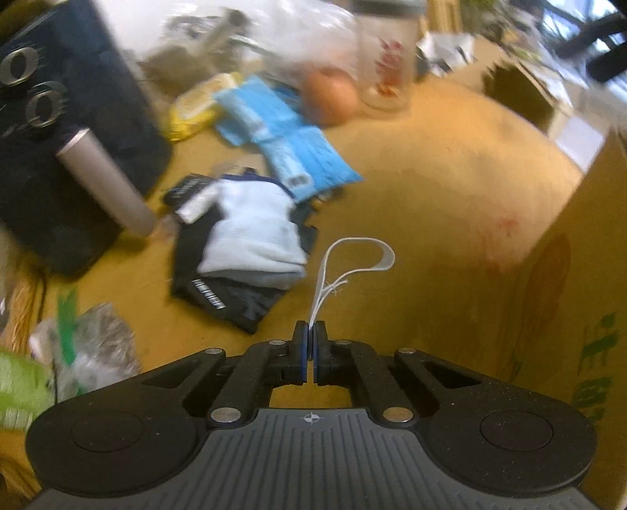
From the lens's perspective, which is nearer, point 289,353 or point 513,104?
point 289,353

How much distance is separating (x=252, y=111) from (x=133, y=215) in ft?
0.629

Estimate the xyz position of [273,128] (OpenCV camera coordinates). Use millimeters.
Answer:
(-45, -157, 321)

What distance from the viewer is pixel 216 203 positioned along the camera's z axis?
25.3 cm

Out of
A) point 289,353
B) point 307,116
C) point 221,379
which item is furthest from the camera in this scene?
point 307,116

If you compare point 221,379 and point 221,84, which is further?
point 221,84

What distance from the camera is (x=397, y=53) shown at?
24.9 cm

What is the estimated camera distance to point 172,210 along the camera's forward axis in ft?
0.811

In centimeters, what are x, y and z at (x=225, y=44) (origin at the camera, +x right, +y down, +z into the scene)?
(-12.3, -30.9, 31.9)

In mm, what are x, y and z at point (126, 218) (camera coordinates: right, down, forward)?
(-170, -38, 227)

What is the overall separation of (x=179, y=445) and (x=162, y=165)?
34.8 cm

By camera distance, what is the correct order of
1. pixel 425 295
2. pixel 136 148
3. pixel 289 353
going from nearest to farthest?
pixel 289 353, pixel 425 295, pixel 136 148

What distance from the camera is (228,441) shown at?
0.158 ft

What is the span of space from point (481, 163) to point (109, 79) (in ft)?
1.359

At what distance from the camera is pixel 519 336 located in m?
0.161

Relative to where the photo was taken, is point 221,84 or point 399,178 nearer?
point 399,178

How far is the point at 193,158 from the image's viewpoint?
34.1 cm

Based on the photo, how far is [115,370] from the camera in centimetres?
19.9

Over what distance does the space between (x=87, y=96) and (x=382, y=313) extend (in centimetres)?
32.8

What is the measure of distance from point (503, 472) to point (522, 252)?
10.14 inches

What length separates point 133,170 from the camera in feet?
0.876

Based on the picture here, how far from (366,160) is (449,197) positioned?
97mm

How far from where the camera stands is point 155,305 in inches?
9.57
